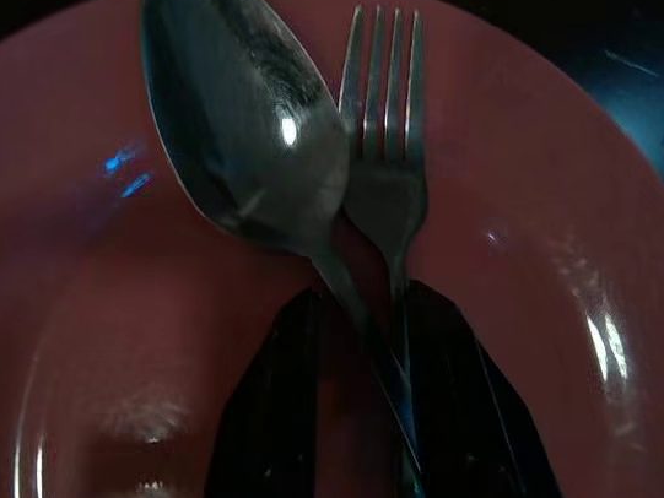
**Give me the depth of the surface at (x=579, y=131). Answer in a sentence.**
The camera sees the surface at (x=579, y=131) at a depth of 117 mm.

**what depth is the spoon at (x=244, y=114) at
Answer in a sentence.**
The z-distance from the camera to the spoon at (x=244, y=114) is 100 mm.

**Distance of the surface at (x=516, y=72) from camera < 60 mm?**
nope

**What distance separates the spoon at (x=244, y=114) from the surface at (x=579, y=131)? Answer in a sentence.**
The distance separating the spoon at (x=244, y=114) and the surface at (x=579, y=131) is roughly 76 mm.

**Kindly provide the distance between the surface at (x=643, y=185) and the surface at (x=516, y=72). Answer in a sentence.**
The surface at (x=643, y=185) and the surface at (x=516, y=72) sit about 38 mm from each other.

